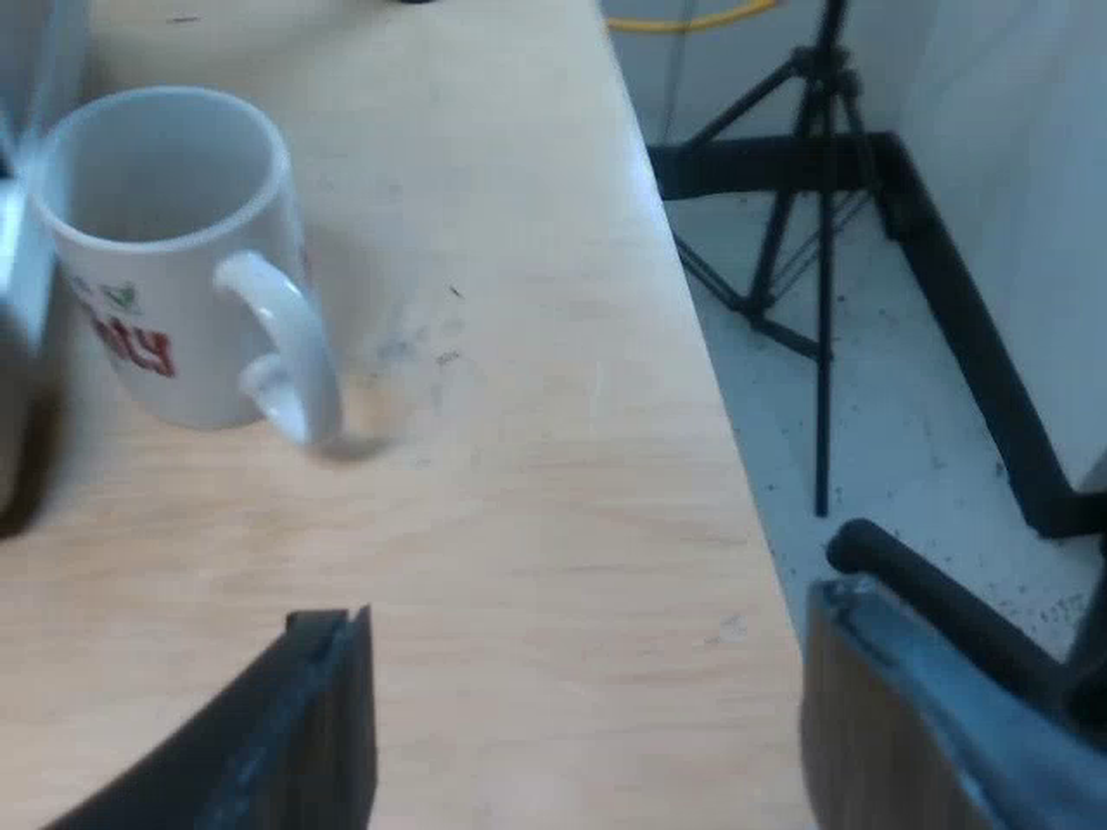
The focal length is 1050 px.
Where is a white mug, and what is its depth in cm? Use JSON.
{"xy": [163, 244], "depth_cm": 33.3}
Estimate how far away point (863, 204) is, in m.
1.608
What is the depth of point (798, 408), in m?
1.369
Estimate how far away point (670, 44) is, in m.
1.355
